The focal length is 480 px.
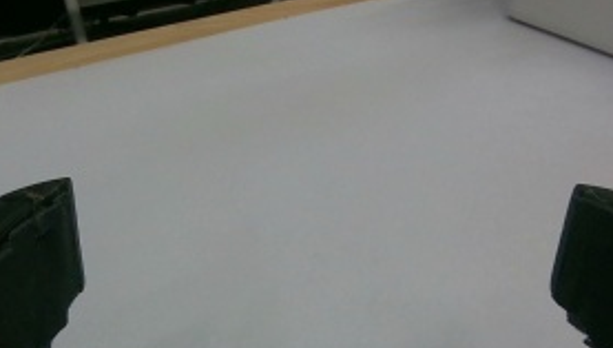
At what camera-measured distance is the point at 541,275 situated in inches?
8.83

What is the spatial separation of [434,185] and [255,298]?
0.124m

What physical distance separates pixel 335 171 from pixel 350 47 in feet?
0.575

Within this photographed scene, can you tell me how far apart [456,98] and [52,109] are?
0.940ft

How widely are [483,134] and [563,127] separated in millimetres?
56

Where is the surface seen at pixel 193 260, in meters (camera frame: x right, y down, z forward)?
(-0.054, 0.041, 0.223)

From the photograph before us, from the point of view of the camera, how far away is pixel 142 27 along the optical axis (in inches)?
78.56

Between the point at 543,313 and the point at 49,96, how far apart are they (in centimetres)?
33.7

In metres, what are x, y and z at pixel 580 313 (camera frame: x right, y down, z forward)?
(0.047, 0.024, 0.086)

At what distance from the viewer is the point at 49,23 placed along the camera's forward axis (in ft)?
5.751

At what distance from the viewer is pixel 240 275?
0.710 feet

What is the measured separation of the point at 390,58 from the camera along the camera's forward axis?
40.0 centimetres

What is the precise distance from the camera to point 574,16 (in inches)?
16.49

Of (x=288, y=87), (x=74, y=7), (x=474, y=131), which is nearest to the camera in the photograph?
(x=474, y=131)

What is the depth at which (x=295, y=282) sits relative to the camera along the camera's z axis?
215mm

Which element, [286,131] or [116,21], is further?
[116,21]

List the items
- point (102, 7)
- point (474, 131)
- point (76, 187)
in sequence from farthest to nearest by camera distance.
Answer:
1. point (102, 7)
2. point (474, 131)
3. point (76, 187)

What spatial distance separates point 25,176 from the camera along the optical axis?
26.6 centimetres

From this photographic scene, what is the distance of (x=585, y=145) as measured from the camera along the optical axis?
309mm

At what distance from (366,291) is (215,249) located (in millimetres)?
73

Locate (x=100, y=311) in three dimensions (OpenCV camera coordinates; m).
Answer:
(-0.088, 0.059, 0.198)

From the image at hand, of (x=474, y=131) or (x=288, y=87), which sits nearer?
(x=474, y=131)
